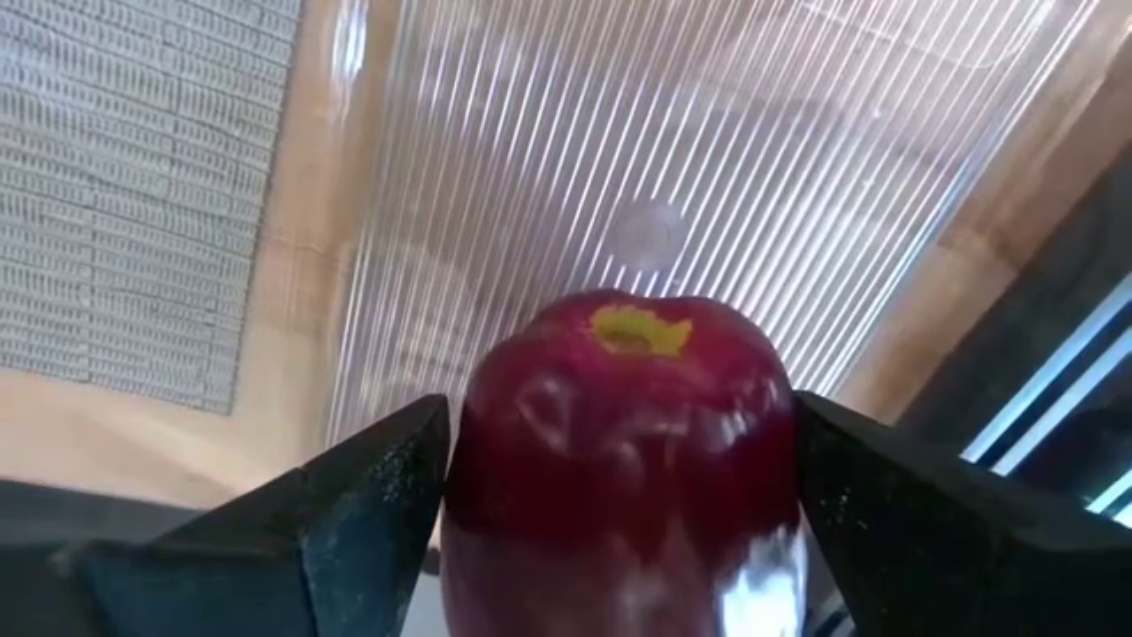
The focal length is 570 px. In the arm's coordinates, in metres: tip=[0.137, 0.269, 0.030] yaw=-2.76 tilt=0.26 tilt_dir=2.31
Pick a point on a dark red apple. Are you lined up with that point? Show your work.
Dark red apple: pixel (618, 450)
Going straight down, the gripper lands at: (618, 413)
Error right in the image ≈ -0.004 m
Error up in the image ≈ 0.014 m (measured parallel to the ground, though from here the point appears below the landing spot)
Image right, in the arm's axes = (cos(yaw), sin(yaw)) = (cos(-2.76), sin(-2.76)) = (-0.928, -0.372)
Image up, in the arm's axes = (-sin(yaw), cos(yaw)) = (0.372, -0.928)
Move = error right * image right + error up * image up = -0.004 * (-0.928, -0.372) + 0.014 * (0.372, -0.928) = (0.009, -0.012) m
Goal = tip + move = (0.137, 0.269) + (0.009, -0.012) = (0.146, 0.257) m
Length of the move = sqrt(0.009^2 + (-0.012)^2) = 0.015 m
Lined up (within 0.02 m)? 0.015 < 0.02, so yes
